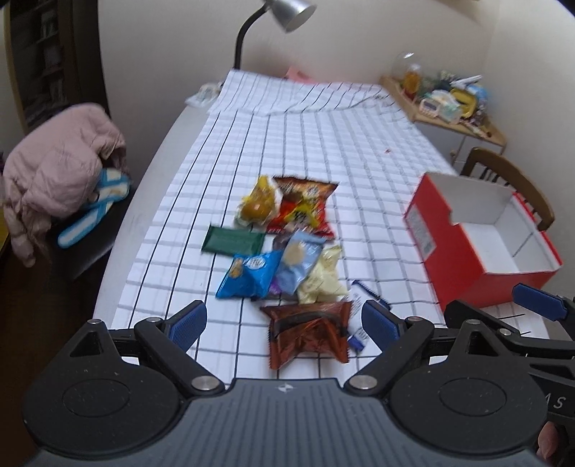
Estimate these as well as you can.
Using a camera frame where z increases straight out from the lens, is the z value of the green packet at pixel <228, 242> smaller than that of the brown packet at pixel <314, 326>? Answer: no
If the red box at pixel <480, 242> were shoved to the right across the picture, would it head toward the edge or the middle? Answer: the edge
Which side, right or left, should the arm veer to avoid clipping the red box at pixel <480, 242>? Answer: left
In a Cartesian frame with y pointing up over the image, would subtracting the y of the green packet at pixel <228, 242> from the y of the brown packet at pixel <314, 326> give a negative or positive number? Answer: negative
